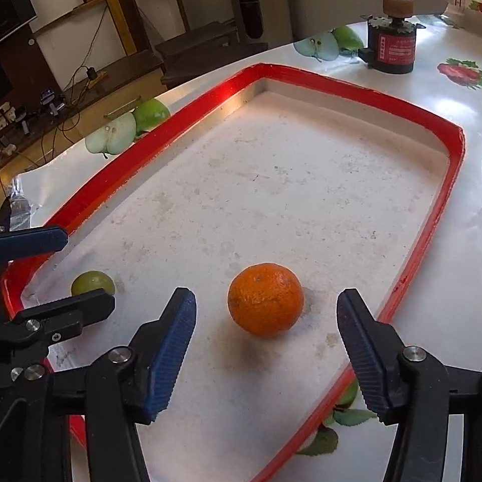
1. how wide would u say the orange at (266, 296) is
No need to be exact.
0.04 m
2. Work out whether the red-rimmed white tray at (327, 178) or the green round fruit at (90, 280) is the more distant one.
the red-rimmed white tray
3. Find the distance between the orange at (266, 296) and the camera. No need to be exact.
0.13 m
